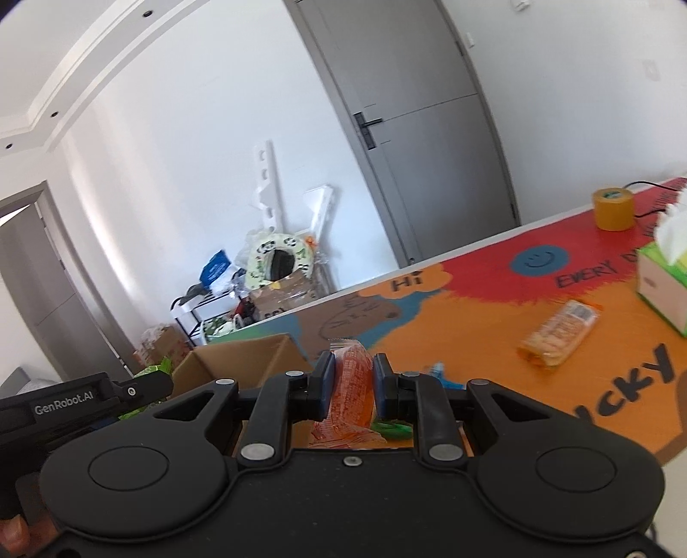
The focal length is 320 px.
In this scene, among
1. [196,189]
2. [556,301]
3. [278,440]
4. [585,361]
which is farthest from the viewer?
[196,189]

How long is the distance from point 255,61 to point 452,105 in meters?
1.215

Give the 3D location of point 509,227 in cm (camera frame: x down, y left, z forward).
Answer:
(-36.9, -102.5, 191.3)

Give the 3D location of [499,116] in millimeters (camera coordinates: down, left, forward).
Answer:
(-945, -828, 1504)

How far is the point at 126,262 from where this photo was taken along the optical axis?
2.172m

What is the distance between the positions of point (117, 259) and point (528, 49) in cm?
305.5

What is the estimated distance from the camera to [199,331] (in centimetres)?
227.2

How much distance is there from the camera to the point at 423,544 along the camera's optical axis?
35 millimetres

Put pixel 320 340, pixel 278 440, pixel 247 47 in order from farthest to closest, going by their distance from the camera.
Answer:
pixel 247 47, pixel 320 340, pixel 278 440

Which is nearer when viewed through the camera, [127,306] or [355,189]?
[355,189]

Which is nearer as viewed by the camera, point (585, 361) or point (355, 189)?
point (585, 361)

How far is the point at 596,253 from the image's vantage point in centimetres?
36.2

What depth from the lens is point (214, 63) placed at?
5.022 feet

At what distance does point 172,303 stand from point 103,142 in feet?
4.644

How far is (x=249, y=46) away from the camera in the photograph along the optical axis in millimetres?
1491

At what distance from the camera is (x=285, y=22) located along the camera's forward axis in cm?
142.2

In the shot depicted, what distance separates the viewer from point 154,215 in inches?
78.25

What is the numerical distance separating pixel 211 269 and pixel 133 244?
32.52 inches

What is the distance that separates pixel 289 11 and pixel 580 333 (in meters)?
2.116

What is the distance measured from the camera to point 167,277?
220.6 centimetres

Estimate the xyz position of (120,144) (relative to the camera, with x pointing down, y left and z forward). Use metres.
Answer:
(-1.026, 1.718, 1.749)

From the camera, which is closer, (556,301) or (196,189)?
(556,301)

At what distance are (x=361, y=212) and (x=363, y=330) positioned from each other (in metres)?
1.552
